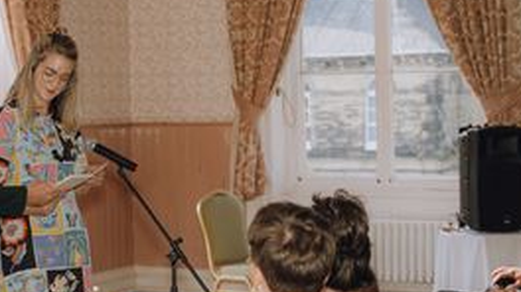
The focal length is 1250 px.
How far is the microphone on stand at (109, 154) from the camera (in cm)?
446.1
